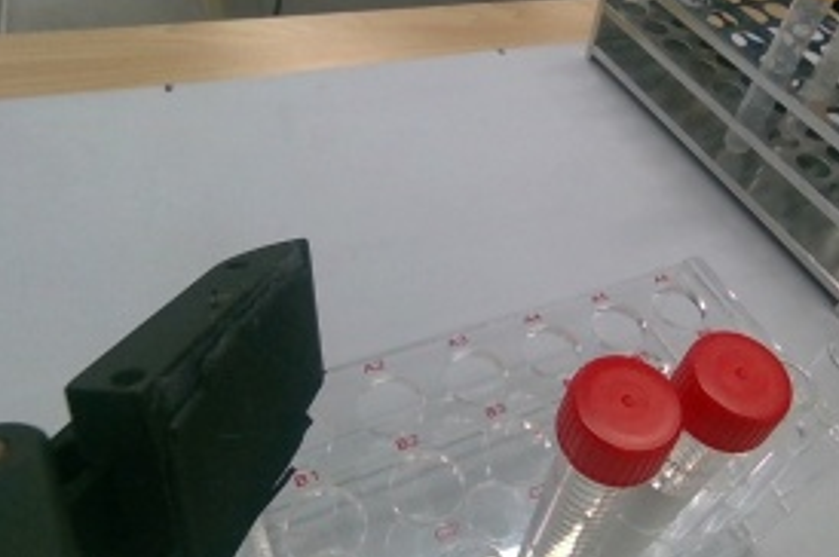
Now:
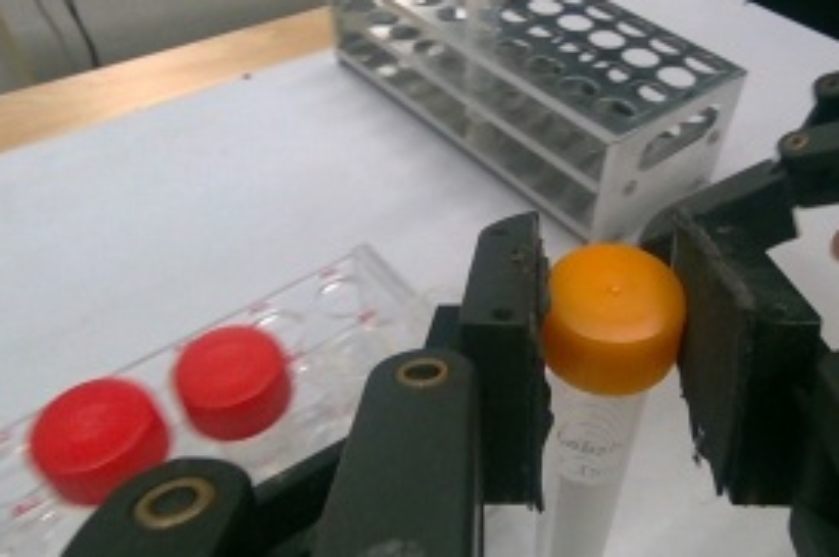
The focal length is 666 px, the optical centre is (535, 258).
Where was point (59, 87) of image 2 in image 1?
[323, 21]
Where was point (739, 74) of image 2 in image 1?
out of view
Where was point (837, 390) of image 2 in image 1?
on the gripper
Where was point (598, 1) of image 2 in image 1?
out of view
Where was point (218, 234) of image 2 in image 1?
[477, 200]
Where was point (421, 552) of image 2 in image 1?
on the gripper
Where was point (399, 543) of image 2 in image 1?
on the gripper
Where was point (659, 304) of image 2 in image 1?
out of view
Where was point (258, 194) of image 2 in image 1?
[513, 170]
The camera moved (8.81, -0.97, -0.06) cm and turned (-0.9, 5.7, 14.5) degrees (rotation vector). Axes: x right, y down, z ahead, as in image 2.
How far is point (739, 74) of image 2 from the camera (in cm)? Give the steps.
In image 1: out of view, so can't triangulate
Depth: about 33.6 cm
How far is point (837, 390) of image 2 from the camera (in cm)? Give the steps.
In image 1: it moves with the camera, so can't triangulate
Depth: about 6.8 cm
